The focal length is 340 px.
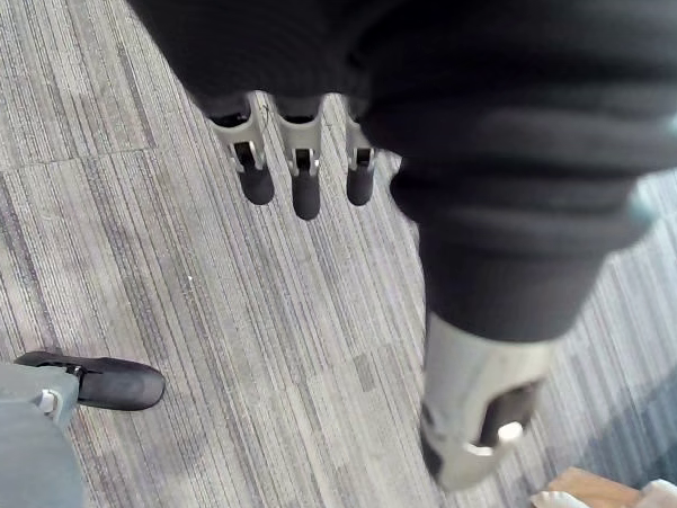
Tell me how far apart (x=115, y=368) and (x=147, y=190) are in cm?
26.8

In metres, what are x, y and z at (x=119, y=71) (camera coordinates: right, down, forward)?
(-0.348, -0.291, 0.554)

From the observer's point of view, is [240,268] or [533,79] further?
[240,268]

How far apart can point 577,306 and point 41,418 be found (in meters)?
0.315

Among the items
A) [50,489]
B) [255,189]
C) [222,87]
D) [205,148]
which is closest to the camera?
[222,87]

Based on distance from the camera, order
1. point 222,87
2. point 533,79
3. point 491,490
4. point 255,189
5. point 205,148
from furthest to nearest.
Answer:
point 491,490 → point 205,148 → point 255,189 → point 222,87 → point 533,79

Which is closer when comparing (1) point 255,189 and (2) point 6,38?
(1) point 255,189

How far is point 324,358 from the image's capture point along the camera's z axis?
24.48 inches

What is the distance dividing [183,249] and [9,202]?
0.228 meters

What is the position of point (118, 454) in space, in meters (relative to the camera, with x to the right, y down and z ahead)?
(-0.313, 0.286, 0.490)

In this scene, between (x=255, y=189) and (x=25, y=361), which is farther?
(x=25, y=361)

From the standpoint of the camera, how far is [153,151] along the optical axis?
55.6 centimetres

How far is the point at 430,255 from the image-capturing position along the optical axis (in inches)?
2.29

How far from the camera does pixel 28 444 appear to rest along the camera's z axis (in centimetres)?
20.6

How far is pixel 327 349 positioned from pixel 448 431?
0.574 m

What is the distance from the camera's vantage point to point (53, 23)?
526mm

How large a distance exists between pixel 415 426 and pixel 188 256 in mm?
532

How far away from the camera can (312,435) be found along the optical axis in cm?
59.6

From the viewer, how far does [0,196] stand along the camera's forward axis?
18.70 inches

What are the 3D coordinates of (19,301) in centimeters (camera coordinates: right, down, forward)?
(-43.2, 6.4, 46.8)

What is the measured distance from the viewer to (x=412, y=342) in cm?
69.8

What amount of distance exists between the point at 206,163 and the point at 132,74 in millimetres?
175

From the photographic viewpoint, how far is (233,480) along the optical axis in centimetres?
54.1
